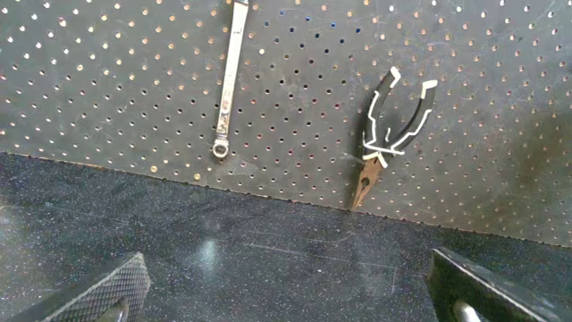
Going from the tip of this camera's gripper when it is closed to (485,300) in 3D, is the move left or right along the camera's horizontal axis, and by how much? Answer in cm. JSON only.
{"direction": "right", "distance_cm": 4.7}

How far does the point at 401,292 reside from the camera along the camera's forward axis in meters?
0.283

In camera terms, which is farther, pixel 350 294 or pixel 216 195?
pixel 216 195

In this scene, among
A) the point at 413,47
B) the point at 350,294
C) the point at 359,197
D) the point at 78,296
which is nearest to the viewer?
the point at 78,296

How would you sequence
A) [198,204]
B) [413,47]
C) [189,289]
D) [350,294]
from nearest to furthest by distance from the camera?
[189,289]
[350,294]
[413,47]
[198,204]

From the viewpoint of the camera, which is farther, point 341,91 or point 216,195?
point 216,195

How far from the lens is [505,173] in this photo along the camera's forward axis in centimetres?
35.4

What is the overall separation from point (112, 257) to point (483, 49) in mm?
410

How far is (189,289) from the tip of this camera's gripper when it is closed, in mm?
178

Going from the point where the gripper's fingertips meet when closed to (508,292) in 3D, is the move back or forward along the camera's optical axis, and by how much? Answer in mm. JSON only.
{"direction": "back", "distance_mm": 32}

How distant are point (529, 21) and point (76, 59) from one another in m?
0.456

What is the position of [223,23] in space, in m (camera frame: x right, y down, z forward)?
(-0.055, -0.135, 0.281)

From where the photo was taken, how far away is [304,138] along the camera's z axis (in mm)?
332

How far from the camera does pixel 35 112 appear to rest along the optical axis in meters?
0.317

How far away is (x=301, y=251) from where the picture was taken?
30.2 cm

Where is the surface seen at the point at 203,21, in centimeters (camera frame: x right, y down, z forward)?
(-7.5, -13.7, 28.0)

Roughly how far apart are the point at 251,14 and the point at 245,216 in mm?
210

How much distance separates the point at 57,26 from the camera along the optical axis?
281mm

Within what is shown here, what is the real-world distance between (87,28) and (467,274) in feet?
1.163

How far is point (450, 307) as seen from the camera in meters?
0.080

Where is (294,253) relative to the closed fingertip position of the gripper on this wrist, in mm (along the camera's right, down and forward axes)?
(14, 59, 201)

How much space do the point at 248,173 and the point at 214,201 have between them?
52 millimetres

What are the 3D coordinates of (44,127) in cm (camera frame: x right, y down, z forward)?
(-26.7, -3.9, 32.5)

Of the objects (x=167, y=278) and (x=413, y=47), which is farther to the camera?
(x=413, y=47)

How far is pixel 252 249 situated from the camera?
29.1cm

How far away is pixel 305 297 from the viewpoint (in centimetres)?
25.7

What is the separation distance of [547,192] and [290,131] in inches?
13.29
